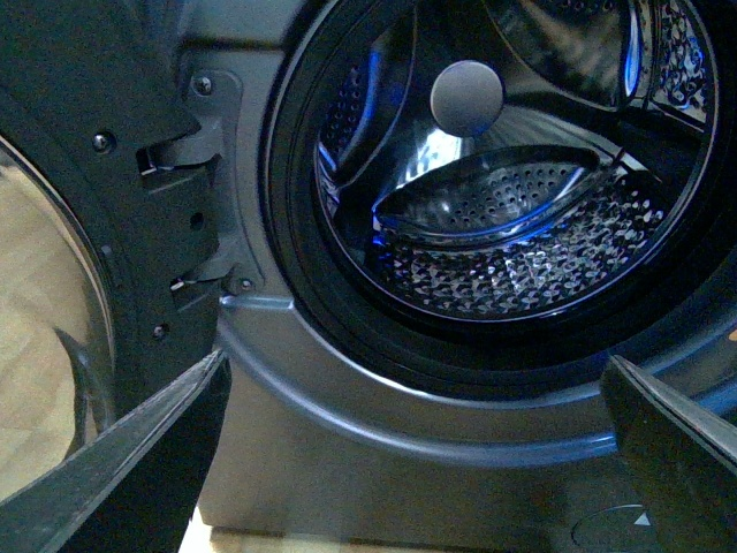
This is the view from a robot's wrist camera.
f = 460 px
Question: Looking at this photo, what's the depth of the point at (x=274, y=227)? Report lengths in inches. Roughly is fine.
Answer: 13 inches

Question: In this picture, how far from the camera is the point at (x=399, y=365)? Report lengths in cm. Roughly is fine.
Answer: 43 centimetres

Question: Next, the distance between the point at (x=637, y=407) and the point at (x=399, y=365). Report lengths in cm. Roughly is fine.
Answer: 35 centimetres

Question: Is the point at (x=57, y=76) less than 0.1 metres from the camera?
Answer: No

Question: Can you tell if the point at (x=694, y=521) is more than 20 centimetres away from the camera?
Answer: No

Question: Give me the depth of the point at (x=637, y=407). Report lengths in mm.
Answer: 85 millimetres

